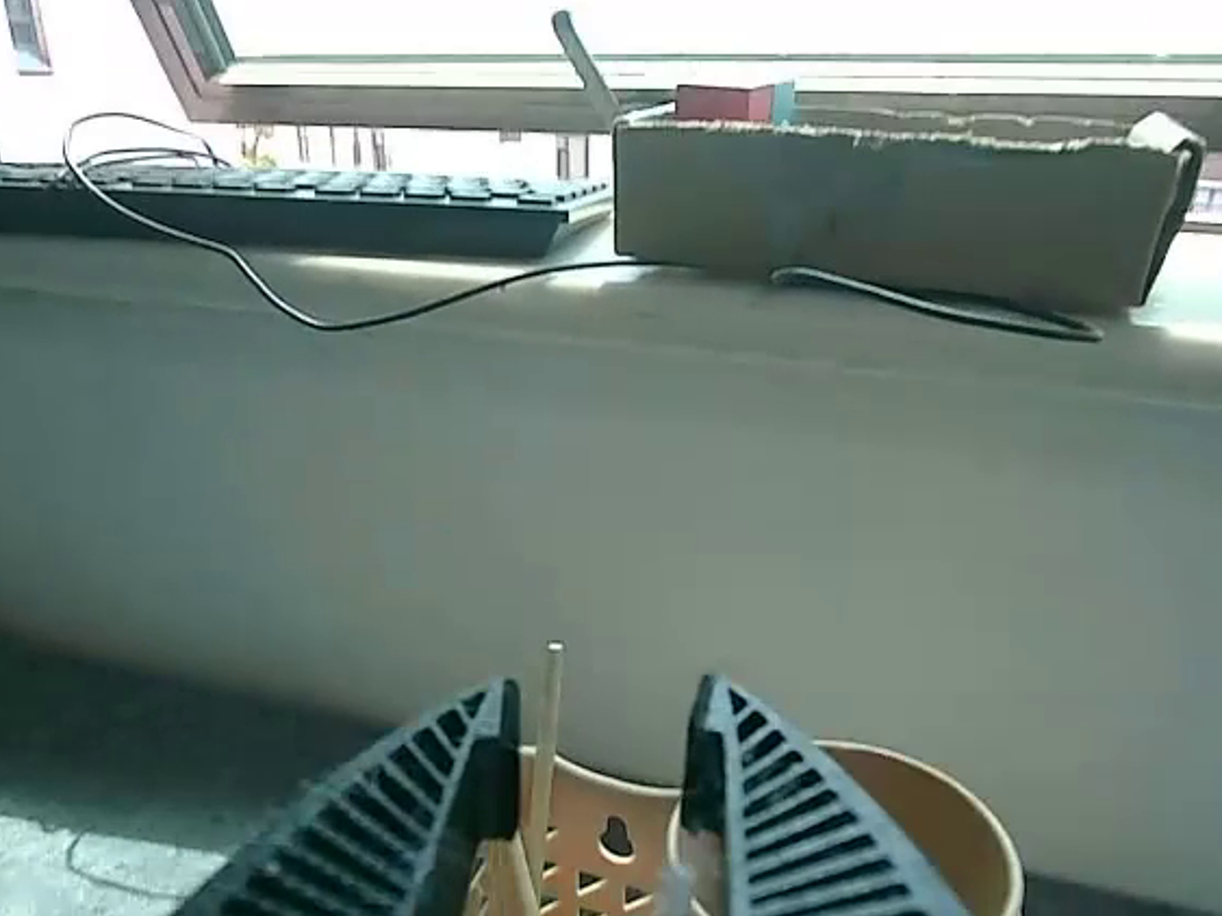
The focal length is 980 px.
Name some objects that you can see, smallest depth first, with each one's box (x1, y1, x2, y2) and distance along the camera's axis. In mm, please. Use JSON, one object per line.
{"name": "cardboard box", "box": [614, 109, 1205, 313], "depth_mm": 297}
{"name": "red block", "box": [675, 85, 777, 122], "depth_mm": 361}
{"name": "black cable", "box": [59, 148, 234, 185], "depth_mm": 459}

